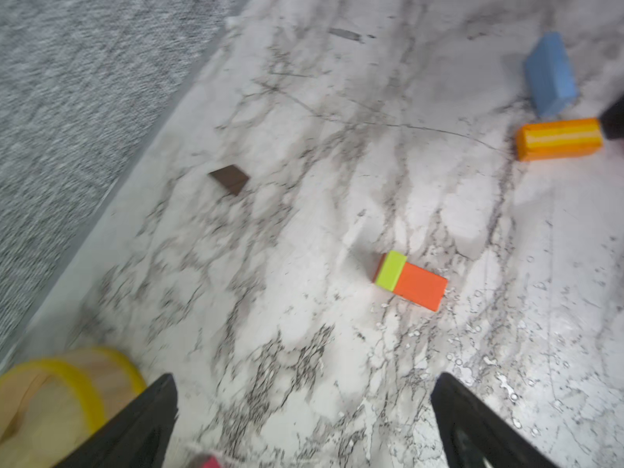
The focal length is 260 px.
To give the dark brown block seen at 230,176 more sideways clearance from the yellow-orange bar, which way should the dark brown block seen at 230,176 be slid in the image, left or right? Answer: Left.
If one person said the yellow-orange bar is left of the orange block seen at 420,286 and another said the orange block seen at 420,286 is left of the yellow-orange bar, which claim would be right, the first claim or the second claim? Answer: The second claim.
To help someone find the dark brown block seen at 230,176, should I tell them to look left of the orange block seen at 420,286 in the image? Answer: Yes.
